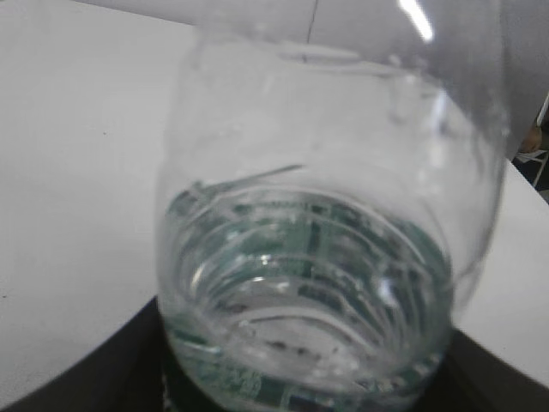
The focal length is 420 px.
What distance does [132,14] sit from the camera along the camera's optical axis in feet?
2.00

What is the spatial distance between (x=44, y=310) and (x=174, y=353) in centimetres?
8.7

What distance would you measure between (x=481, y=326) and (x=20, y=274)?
0.21 metres

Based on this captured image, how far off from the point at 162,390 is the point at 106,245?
11.7 centimetres

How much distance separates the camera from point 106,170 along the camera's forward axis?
0.839 ft

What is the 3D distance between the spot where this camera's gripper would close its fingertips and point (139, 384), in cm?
4.7

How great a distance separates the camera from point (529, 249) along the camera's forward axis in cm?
26.8

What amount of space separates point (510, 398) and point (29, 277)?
0.576 ft

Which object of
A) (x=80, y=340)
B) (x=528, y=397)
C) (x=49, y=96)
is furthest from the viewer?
(x=49, y=96)

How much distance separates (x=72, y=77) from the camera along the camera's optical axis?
14.62 inches

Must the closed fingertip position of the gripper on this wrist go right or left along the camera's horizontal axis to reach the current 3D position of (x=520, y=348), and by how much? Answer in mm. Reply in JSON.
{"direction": "right", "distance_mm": 108}

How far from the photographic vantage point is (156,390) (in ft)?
0.31

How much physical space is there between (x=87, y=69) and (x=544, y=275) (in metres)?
0.40

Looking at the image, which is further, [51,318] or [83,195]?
[83,195]

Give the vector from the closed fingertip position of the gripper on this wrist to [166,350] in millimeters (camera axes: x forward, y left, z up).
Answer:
(-20, 28, -2)

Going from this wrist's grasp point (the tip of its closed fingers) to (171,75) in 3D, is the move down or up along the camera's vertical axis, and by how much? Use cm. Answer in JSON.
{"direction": "up", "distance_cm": 15.1}

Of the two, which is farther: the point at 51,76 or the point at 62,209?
the point at 51,76

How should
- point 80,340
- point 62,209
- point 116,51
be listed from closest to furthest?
1. point 80,340
2. point 62,209
3. point 116,51

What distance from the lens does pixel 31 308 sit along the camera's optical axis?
0.16 meters

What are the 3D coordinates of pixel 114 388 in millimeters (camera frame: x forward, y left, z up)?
(72, 27, -33)

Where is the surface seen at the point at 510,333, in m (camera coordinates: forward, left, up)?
(0.199, -0.111, -0.066)

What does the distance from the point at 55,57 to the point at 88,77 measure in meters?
0.06

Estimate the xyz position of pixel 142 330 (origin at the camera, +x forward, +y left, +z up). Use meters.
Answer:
(0.091, 0.028, -0.030)

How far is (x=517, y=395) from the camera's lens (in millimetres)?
69

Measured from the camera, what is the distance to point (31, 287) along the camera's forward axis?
0.562ft

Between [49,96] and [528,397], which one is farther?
[49,96]

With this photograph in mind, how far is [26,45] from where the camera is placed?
42.1 centimetres
